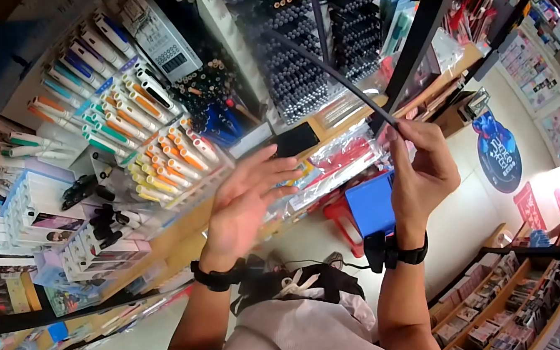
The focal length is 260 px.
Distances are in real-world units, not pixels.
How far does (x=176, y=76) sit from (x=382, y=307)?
1.570ft

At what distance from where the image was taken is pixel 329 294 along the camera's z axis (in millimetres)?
486

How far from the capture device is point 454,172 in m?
0.223

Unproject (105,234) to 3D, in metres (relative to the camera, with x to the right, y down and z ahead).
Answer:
(-0.291, 0.093, 0.350)

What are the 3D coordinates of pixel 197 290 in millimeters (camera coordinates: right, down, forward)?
(-126, 176, 351)

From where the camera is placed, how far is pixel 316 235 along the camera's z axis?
1.453m

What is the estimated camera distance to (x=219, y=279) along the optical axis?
13.73 inches

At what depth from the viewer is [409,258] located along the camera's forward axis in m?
0.295

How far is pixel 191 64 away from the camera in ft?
0.998

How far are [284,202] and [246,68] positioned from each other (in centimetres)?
40.6

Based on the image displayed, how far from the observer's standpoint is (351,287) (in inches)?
21.42

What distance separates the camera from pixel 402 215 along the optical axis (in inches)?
10.69

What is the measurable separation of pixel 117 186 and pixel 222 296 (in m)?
0.263

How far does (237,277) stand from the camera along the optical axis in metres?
0.368

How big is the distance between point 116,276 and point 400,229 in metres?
0.553

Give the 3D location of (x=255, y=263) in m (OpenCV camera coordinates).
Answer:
(-0.036, 0.133, 0.373)
